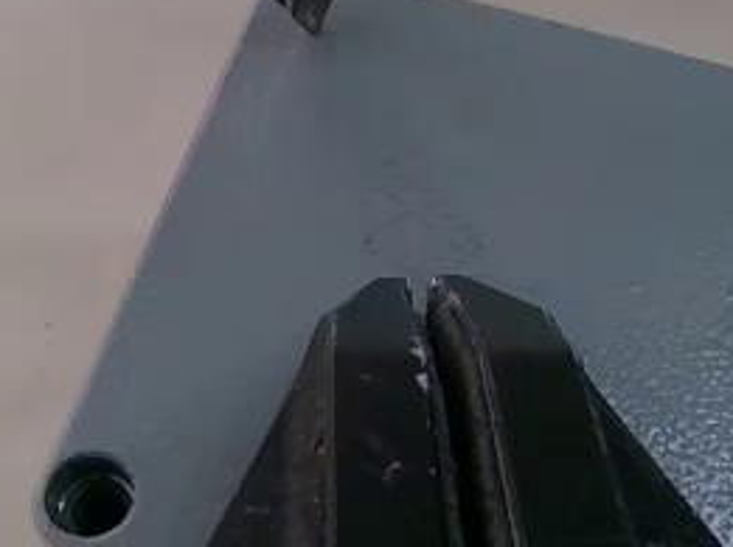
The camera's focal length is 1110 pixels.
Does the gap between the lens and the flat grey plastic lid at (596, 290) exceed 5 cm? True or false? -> true
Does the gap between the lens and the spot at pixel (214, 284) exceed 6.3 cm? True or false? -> true
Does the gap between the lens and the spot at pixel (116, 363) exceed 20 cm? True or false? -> false
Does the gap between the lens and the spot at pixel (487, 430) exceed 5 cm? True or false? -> true
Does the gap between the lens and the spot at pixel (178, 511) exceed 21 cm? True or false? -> false
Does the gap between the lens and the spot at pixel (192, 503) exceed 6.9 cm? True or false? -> true
